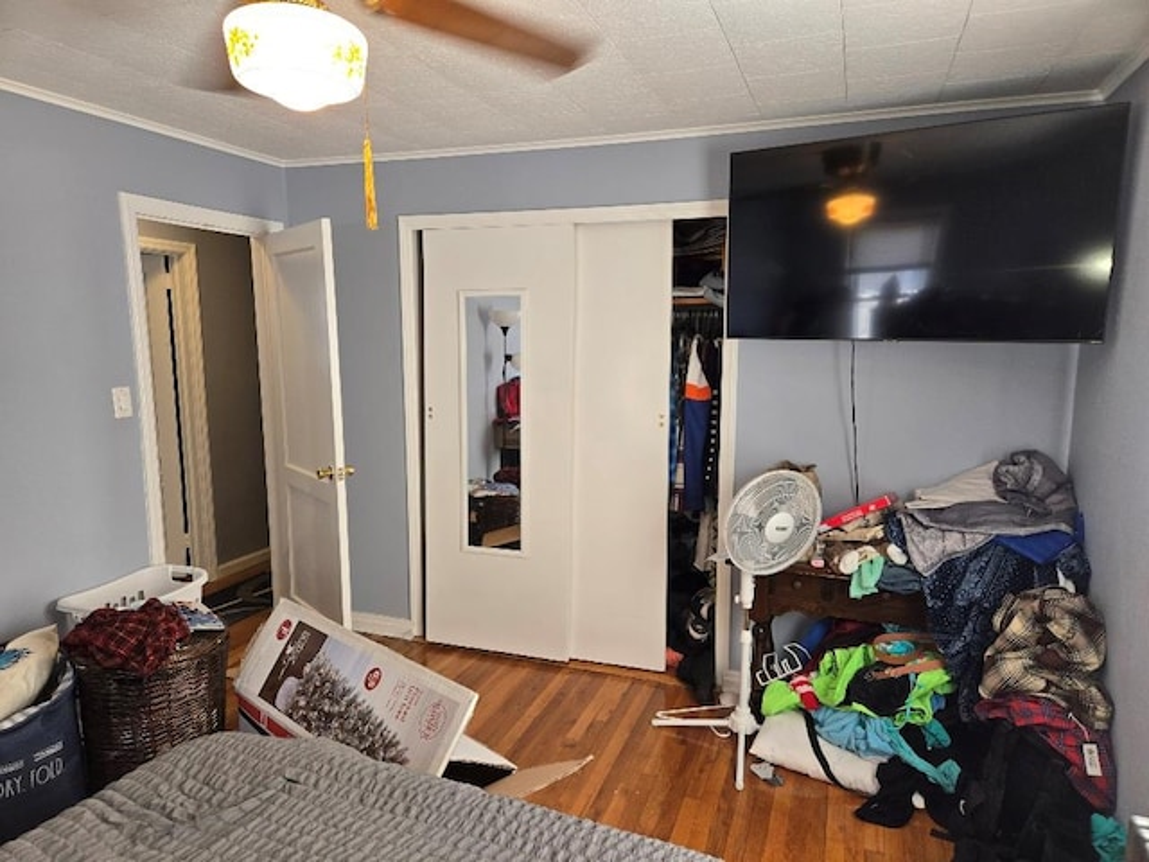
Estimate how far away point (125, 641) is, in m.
2.15
